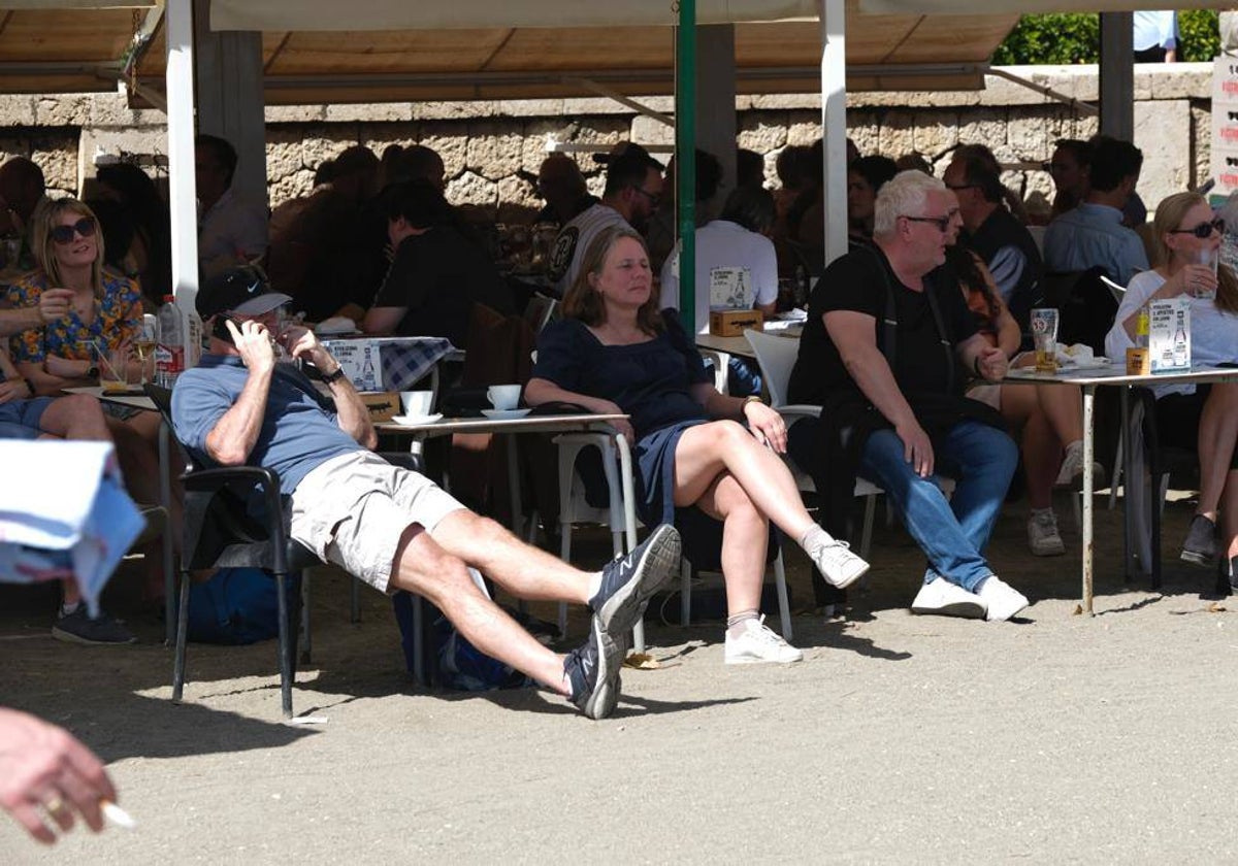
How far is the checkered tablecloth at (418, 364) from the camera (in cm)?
1250.4
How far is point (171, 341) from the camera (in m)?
12.04
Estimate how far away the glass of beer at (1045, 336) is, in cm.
1264.2
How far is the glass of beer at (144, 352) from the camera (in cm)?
1221.4
